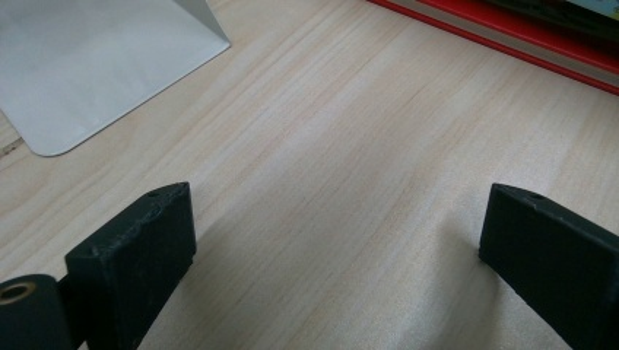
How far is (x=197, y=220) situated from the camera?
0.337 feet

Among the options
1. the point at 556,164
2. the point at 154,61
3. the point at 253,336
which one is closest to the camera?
the point at 253,336

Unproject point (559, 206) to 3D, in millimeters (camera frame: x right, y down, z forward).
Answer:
(56, 7, 71)

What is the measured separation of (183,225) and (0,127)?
0.100 metres

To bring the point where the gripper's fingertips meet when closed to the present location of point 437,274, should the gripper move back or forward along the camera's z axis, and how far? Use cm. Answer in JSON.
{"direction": "back", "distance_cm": 1.9}

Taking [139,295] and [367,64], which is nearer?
[139,295]

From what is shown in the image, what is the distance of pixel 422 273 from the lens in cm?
9.5

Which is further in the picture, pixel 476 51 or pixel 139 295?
pixel 476 51

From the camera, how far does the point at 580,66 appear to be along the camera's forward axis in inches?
4.93

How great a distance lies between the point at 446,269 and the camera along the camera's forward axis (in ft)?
0.314

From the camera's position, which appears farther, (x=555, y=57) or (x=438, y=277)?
(x=555, y=57)

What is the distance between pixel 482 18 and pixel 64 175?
0.574 ft

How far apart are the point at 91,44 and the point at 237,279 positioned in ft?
0.411

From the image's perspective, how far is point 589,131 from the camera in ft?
0.390

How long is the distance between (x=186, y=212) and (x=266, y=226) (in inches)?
1.15

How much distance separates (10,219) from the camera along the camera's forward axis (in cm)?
10.3

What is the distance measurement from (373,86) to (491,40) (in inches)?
2.29

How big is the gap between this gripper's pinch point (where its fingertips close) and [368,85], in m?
0.049

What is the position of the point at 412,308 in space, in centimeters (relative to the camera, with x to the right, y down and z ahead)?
(3.0, 3.8, 9.1)

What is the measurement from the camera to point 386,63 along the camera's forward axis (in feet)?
0.444

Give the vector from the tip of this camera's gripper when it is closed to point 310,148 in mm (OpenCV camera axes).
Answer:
(-9, -17, 2)

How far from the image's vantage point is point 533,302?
0.072 m

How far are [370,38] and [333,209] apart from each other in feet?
0.276

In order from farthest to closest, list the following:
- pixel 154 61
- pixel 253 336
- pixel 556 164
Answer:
pixel 154 61
pixel 556 164
pixel 253 336

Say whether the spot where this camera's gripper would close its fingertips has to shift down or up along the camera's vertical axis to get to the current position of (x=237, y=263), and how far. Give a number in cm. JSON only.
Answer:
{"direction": "down", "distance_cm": 1.9}

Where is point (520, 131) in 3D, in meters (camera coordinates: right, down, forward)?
(0.080, -0.016, 0.119)

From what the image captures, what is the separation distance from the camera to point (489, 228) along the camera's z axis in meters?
0.084
